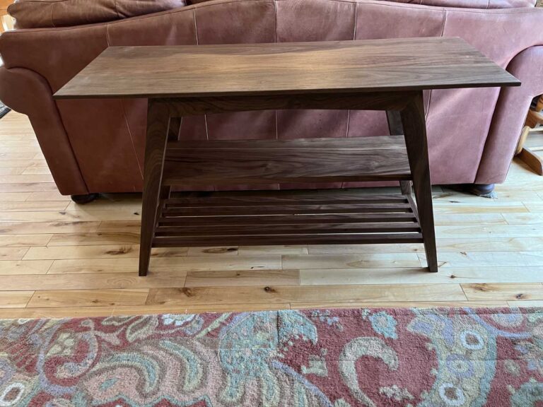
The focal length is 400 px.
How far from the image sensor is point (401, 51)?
119cm

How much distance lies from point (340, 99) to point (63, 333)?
1081 millimetres

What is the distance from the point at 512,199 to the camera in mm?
1742

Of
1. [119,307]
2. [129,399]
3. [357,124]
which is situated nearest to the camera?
[129,399]

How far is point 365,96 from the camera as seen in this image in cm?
112

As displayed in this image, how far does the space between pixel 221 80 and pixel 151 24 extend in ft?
1.64

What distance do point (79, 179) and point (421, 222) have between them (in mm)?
1385

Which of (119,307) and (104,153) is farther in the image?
(104,153)

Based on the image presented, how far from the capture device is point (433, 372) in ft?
3.56

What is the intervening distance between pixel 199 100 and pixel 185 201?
1.77ft

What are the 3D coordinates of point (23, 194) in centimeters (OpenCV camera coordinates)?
(-118, -4, 190)

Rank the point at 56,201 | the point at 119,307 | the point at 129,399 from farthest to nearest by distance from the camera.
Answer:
1. the point at 56,201
2. the point at 119,307
3. the point at 129,399

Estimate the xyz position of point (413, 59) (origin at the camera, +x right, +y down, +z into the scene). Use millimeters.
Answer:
(397, -403, 1118)

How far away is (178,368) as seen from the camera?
1118mm

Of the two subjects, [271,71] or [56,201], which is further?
[56,201]

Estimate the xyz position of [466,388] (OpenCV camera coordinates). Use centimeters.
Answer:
(51, 49, 104)

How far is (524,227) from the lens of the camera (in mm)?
1584

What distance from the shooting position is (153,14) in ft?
4.44

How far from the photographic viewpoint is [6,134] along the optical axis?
2479 mm

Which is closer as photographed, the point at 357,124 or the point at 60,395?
the point at 60,395

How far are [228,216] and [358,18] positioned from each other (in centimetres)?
83

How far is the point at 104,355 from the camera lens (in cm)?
116

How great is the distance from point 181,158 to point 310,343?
0.73 meters
